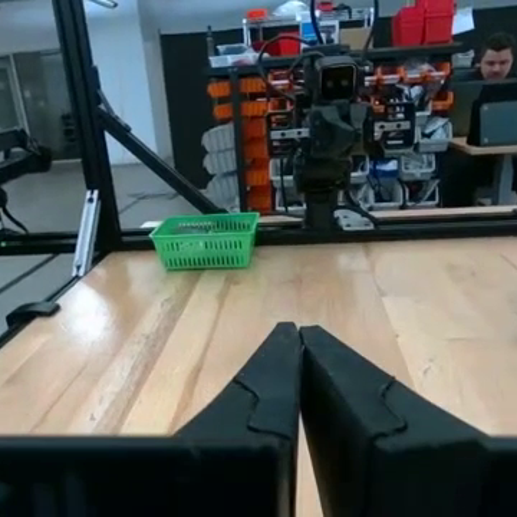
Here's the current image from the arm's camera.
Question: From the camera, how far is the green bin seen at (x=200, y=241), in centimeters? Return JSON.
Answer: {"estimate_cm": 67.0}

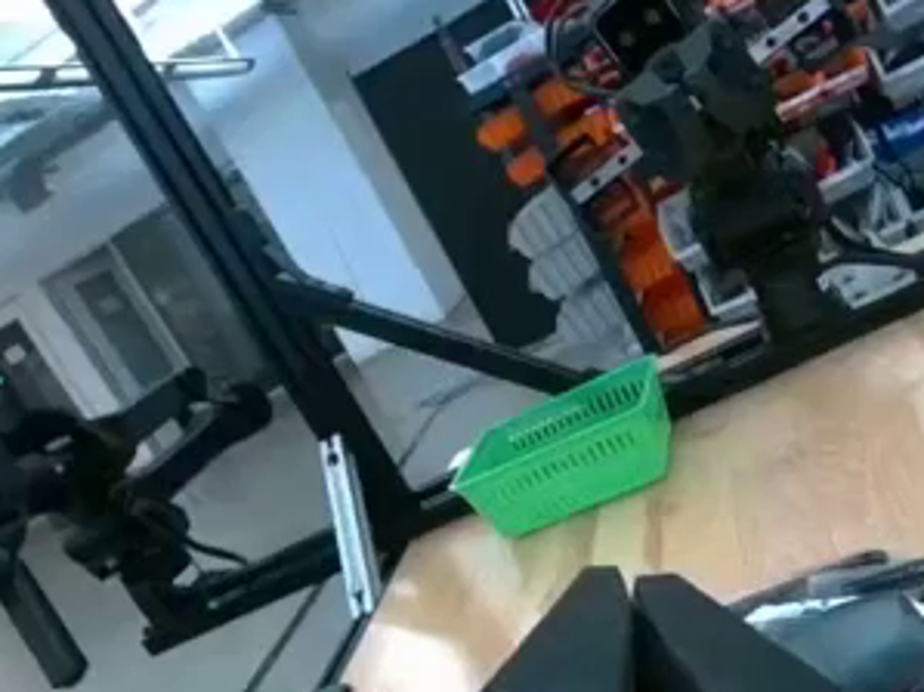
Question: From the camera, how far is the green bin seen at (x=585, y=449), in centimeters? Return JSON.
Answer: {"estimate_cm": 67.4}

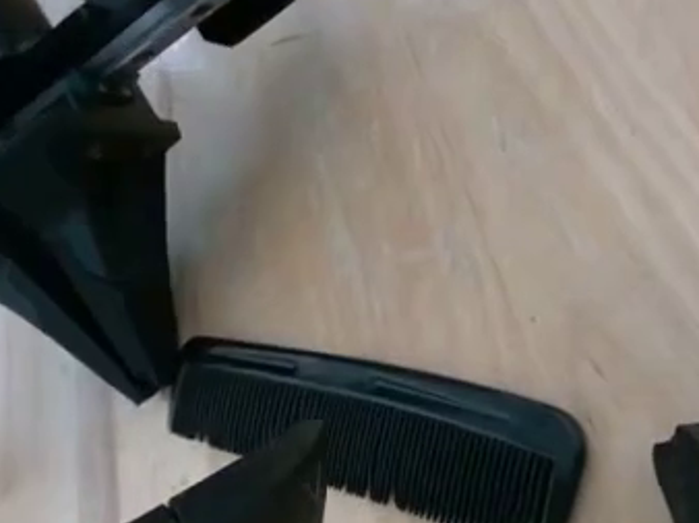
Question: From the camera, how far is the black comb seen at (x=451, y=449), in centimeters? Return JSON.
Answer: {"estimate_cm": 13.5}

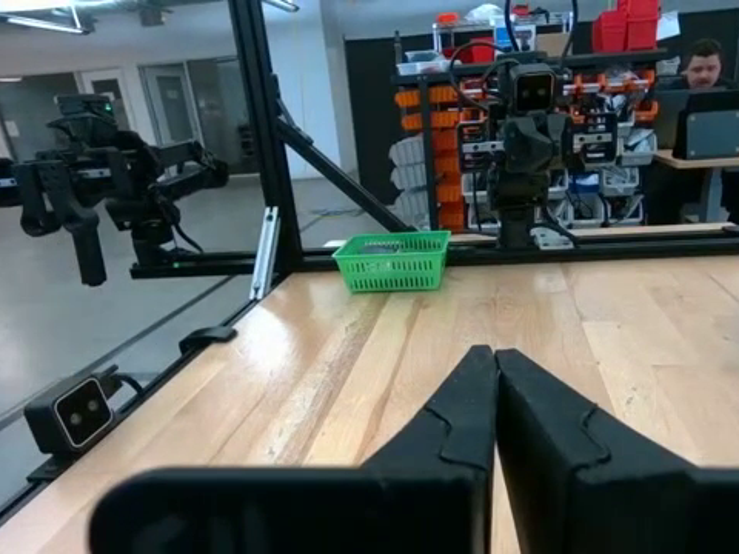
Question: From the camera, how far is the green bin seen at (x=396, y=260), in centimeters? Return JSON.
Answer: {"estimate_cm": 66.8}

